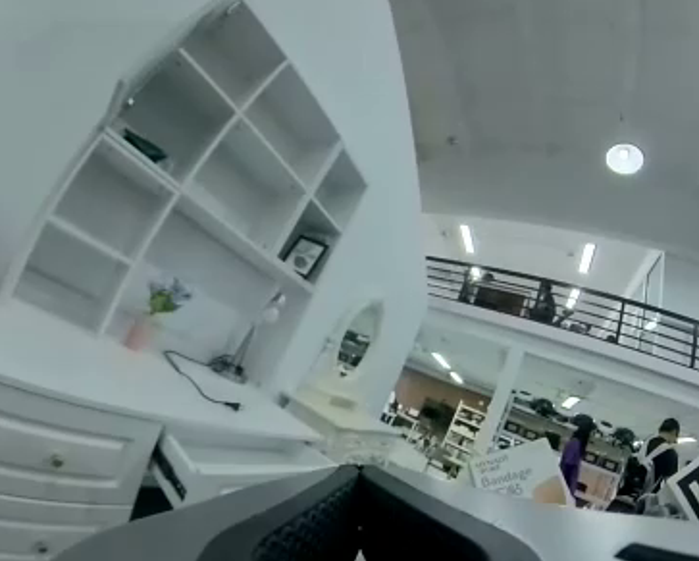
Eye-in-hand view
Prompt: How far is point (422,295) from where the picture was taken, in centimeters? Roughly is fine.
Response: 287 cm.

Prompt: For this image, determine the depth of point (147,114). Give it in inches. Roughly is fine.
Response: 32 in.

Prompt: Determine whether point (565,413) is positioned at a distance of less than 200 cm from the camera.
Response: No.

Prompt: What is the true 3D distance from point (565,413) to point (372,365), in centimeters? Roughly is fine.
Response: 333 cm.

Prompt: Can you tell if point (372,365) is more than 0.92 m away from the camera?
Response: Yes.

